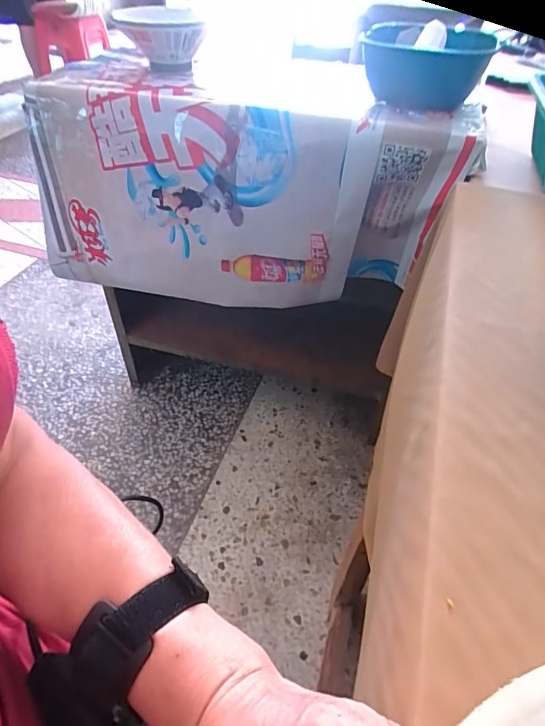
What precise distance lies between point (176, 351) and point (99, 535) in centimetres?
90.8

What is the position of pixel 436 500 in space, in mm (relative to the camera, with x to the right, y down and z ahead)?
(95, 80, 259)

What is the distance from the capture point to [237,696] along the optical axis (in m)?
0.195

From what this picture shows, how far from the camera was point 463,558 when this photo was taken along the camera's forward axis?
0.237m

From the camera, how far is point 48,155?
797mm

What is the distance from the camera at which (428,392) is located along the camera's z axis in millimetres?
345

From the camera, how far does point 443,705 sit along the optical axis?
0.190m

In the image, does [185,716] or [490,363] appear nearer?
[185,716]

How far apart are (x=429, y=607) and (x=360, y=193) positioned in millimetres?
640

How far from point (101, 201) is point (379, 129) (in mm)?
489

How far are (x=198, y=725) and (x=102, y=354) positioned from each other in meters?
1.286

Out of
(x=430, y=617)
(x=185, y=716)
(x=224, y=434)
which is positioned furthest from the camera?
(x=224, y=434)

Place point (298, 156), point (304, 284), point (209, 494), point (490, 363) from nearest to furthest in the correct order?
point (490, 363)
point (298, 156)
point (304, 284)
point (209, 494)

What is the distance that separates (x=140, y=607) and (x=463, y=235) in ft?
1.465

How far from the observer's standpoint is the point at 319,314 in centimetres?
101.5

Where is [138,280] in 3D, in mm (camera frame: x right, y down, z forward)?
(-267, -165, 896)

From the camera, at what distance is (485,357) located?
34.4cm

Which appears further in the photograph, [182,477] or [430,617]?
[182,477]

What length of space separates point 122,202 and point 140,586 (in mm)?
727

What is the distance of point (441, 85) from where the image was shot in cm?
70.1

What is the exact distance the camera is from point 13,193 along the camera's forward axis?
2131 mm

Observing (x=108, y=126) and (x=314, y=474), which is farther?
(x=314, y=474)

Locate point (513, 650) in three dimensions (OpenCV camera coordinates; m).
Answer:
(0.109, 0.130, 0.204)
